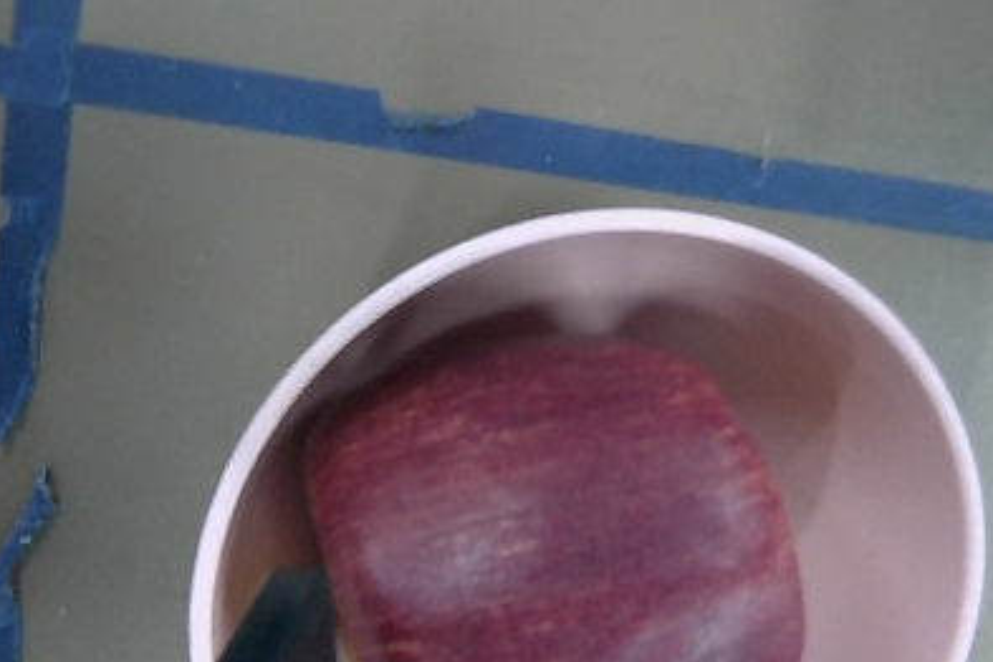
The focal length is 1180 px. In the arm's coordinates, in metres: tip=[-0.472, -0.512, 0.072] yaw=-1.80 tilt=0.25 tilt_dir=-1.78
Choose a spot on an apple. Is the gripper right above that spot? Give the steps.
Apple: pixel (554, 534)
Where the gripper would land: (654, 561)
Gap right in the picture ≈ -0.014 m
Gap up in the picture ≈ 0.005 m
Picture right, in the arm's axes = (cos(yaw), sin(yaw)) = (cos(-1.80), sin(-1.80)) = (-0.227, -0.974)
Picture up, in the arm's axes = (-sin(yaw), cos(yaw)) = (0.974, -0.227)
Move = gap right · picture right + gap up · picture up = -0.014 · (-0.227, -0.974) + 0.005 · (0.974, -0.227) = (0.008, 0.013) m
Goal = tip + move = (-0.472, -0.512) + (0.008, 0.013) = (-0.464, -0.499) m
Distance to move = √(0.008² + 0.013²) = 0.015 m
Lined up (within 0.02 m)? 0.015 < 0.02, so yes
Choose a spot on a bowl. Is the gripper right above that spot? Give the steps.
Bowl: pixel (840, 395)
Where the gripper would land: (654, 561)
Gap right in the picture ≈ 0.042 m
Gap up in the picture ≈ 0.013 m
Picture right, in the arm's axes = (cos(yaw), sin(yaw)) = (cos(-1.80), sin(-1.80)) = (-0.227, -0.974)
Picture up, in the arm's axes = (-sin(yaw), cos(yaw)) = (0.974, -0.227)
Move = gap right · picture right + gap up · picture up = 0.042 · (-0.227, -0.974) + 0.013 · (0.974, -0.227) = (0.003, -0.044) m
Goal = tip + move = (-0.472, -0.512) + (0.003, -0.044) = (-0.469, -0.556) m
Distance to move = √(0.003² + (-0.044)²) = 0.044 m
Lined up (within 0.02 m)? 0.044 ≥ 0.02, so no
